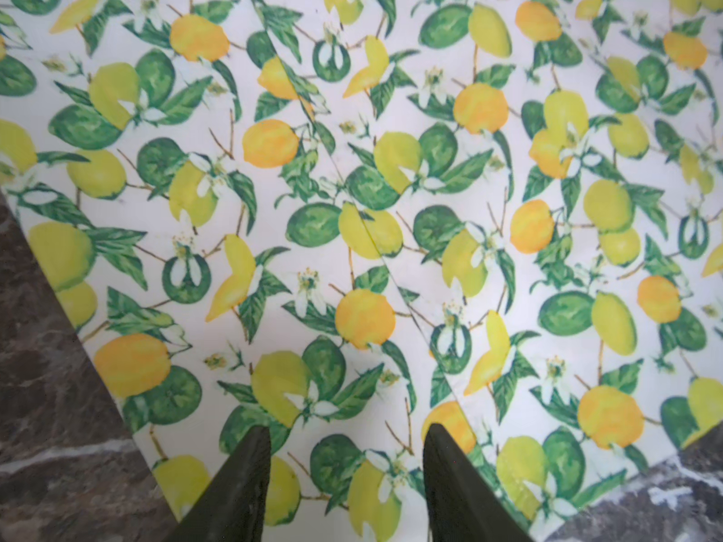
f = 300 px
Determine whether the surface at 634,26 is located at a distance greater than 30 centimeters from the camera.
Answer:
No
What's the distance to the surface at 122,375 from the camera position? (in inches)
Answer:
4.3 inches
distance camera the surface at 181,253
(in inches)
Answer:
4.7 inches
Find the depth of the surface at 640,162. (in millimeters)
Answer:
159 millimeters
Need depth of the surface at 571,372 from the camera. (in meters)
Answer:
0.137 meters
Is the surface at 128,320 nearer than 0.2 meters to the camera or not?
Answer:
Yes
